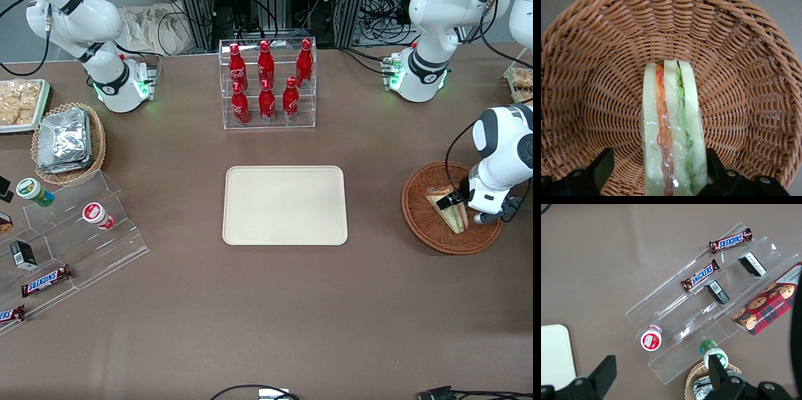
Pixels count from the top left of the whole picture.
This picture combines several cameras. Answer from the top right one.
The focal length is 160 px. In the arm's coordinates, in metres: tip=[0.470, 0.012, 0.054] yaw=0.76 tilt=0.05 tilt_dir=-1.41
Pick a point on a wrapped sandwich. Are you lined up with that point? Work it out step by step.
Wrapped sandwich: pixel (673, 138)
Where the gripper would land: (660, 150)
Offset right in the image ≈ 0.014 m
Offset up in the image ≈ 0.029 m
Image right, in the arm's axes = (cos(yaw), sin(yaw)) = (cos(0.76), sin(0.76)) = (0.725, 0.689)
Image up, in the arm's axes = (-sin(yaw), cos(yaw)) = (-0.689, 0.725)
Move = offset right × image right + offset up × image up = 0.014 × (0.725, 0.689) + 0.029 × (-0.689, 0.725) = (-0.010, 0.031) m
New position = tip + move = (0.470, 0.012) + (-0.010, 0.031) = (0.460, 0.043) m
Length of the move = √((-0.010)² + 0.031²) = 0.033 m
Lined up (within 0.02 m)? 0.033 ≥ 0.02, so no
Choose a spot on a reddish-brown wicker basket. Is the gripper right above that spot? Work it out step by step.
Reddish-brown wicker basket: pixel (594, 94)
Where the gripper would land: (660, 150)
Offset right in the image ≈ -0.086 m
Offset up in the image ≈ 0.052 m
Image right, in the arm's axes = (cos(yaw), sin(yaw)) = (cos(0.76), sin(0.76)) = (0.725, 0.689)
Image up, in the arm's axes = (-sin(yaw), cos(yaw)) = (-0.689, 0.725)
Move = offset right × image right + offset up × image up = -0.086 × (0.725, 0.689) + 0.052 × (-0.689, 0.725) = (-0.098, -0.022) m
New position = tip + move = (0.470, 0.012) + (-0.098, -0.022) = (0.372, -0.010) m
Length of the move = √((-0.098)² + (-0.022)²) = 0.100 m
Lined up (within 0.02 m)? 0.100 ≥ 0.02, so no
